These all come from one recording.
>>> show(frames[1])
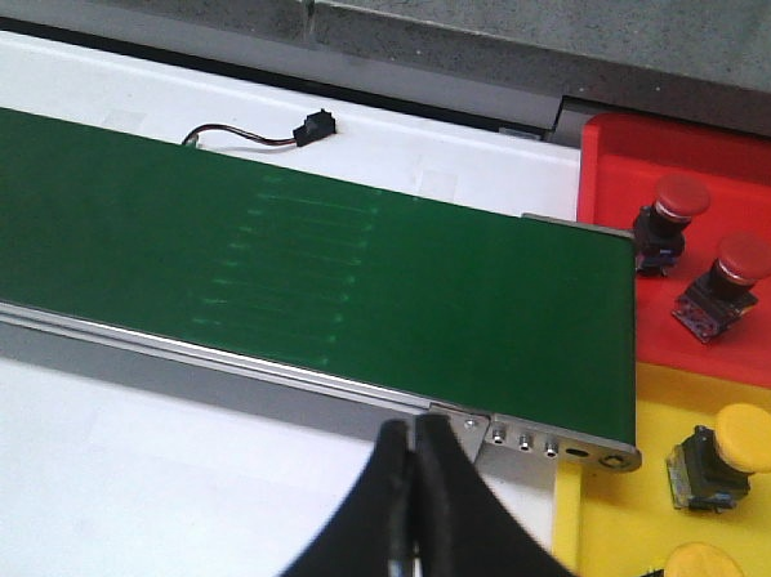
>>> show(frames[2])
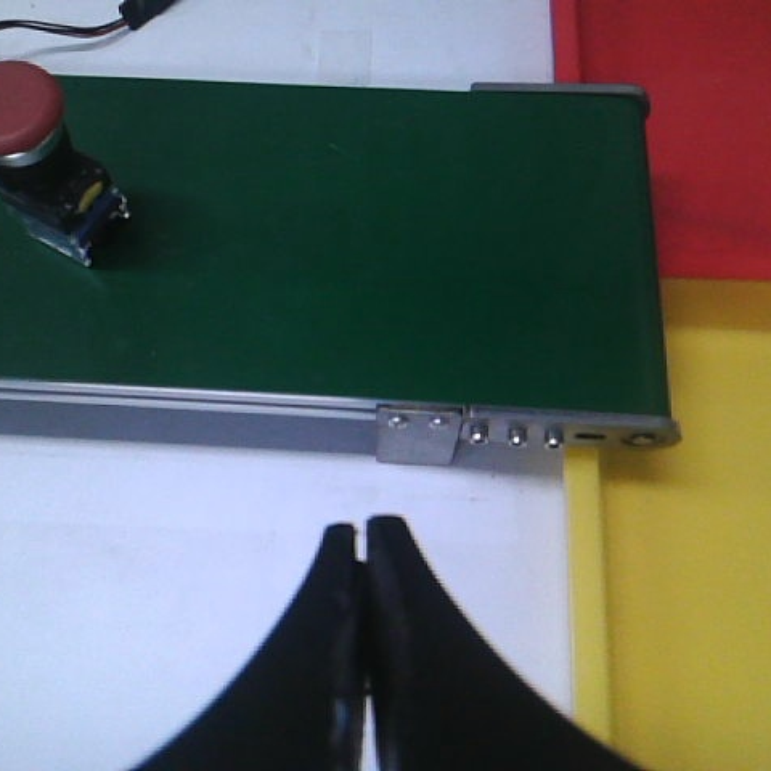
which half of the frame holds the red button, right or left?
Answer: left
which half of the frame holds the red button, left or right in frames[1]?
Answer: right
